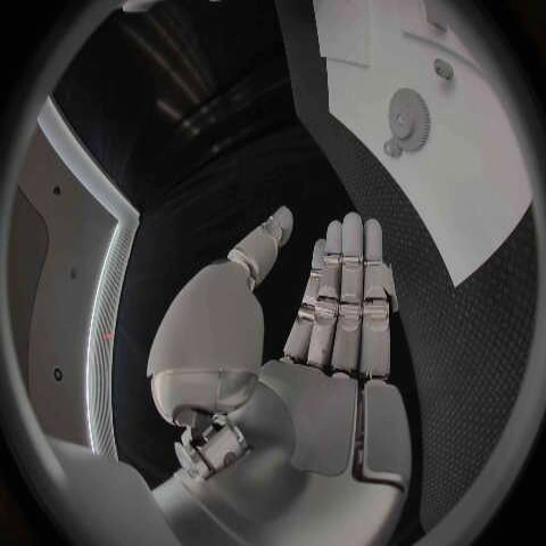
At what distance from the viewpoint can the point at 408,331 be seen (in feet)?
0.659

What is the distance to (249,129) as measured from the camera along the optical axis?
3.462ft

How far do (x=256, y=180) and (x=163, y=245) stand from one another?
0.856 meters

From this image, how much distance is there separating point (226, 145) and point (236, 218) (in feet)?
2.262

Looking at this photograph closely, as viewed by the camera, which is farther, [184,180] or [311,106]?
[184,180]

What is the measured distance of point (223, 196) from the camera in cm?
100.4

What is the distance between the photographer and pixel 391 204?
18.8 cm

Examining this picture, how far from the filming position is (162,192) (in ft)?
4.227

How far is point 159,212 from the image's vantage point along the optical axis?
49.11 inches

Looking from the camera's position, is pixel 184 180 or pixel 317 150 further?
pixel 184 180

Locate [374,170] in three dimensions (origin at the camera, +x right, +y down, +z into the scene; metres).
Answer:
(0.165, -0.137, 0.203)

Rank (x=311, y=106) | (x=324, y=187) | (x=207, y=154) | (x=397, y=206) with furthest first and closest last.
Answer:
1. (x=207, y=154)
2. (x=324, y=187)
3. (x=311, y=106)
4. (x=397, y=206)

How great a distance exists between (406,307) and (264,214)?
30.38 inches

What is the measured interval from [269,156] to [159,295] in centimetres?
112.3

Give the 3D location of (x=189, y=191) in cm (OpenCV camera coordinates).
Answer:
(-75.8, -58.0, 117.4)

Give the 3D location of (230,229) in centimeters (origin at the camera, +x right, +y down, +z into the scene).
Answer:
(-26.7, -21.2, 88.9)

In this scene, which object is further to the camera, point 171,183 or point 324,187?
point 171,183

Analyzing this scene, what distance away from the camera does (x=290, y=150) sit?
38.02 inches

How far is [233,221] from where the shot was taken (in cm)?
90.2

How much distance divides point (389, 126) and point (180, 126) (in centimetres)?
141.2

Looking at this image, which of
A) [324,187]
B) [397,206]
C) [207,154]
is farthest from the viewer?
[207,154]

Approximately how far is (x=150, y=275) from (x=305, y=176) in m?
1.295

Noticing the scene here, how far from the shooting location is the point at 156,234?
45.17 inches
